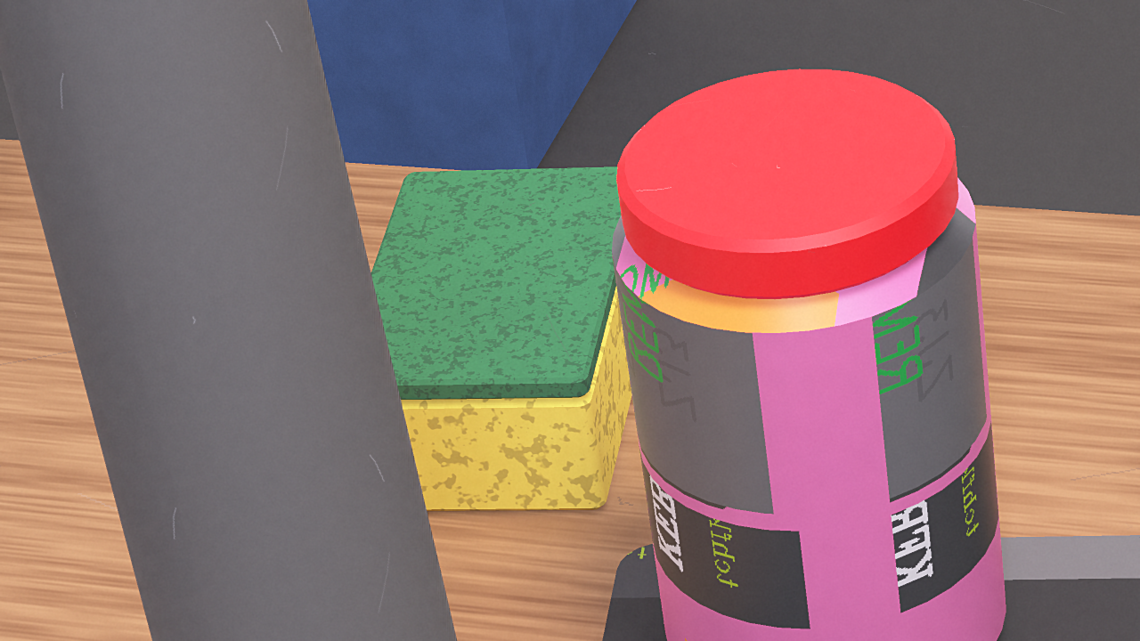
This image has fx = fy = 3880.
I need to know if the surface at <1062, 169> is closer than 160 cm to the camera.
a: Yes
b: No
b: No
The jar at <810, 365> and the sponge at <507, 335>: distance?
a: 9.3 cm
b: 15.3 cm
b: 15.3 cm
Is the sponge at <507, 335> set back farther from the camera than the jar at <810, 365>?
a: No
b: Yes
b: Yes
